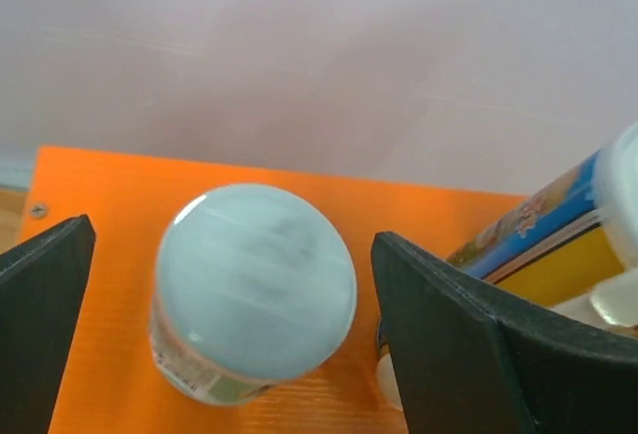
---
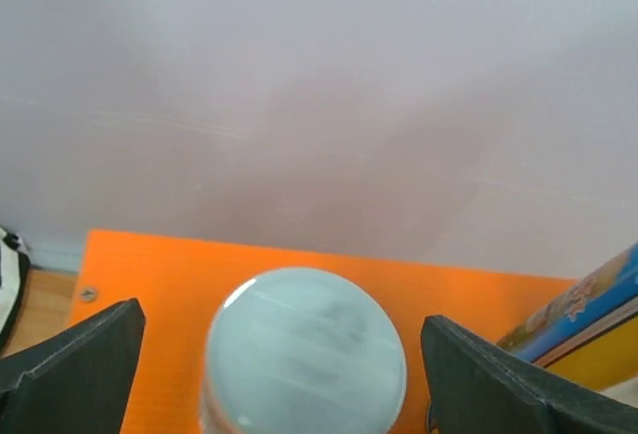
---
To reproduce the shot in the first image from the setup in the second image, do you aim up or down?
Down
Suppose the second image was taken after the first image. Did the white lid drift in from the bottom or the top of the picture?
The top
